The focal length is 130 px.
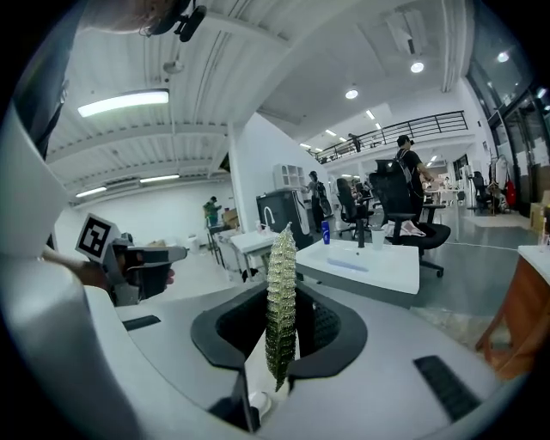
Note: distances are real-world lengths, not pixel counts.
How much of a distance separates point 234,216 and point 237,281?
1.564 metres

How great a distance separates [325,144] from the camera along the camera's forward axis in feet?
20.449

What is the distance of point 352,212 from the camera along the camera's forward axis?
2132 mm

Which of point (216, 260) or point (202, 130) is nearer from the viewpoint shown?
point (202, 130)

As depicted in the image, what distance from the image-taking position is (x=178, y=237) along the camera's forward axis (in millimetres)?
4077

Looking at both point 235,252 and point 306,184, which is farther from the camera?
point 306,184

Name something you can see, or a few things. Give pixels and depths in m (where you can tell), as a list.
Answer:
- plate (349, 265): 0.628 m
- yellow-green mesh scrubber (279, 301)

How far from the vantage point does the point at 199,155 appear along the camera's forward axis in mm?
3132

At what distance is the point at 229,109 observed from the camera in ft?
5.634

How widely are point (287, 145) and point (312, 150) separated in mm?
3562

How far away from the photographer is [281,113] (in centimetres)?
491.9

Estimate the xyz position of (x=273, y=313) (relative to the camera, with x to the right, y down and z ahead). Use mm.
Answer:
(-5, 66, 79)

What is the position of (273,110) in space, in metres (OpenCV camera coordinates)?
(-0.337, -4.782, 4.728)

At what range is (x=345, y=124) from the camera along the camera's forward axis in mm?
5072

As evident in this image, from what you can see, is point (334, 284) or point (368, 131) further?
point (368, 131)

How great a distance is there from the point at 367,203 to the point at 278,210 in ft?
5.215

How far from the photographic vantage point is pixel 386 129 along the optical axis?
12.959ft

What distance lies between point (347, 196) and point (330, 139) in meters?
5.505
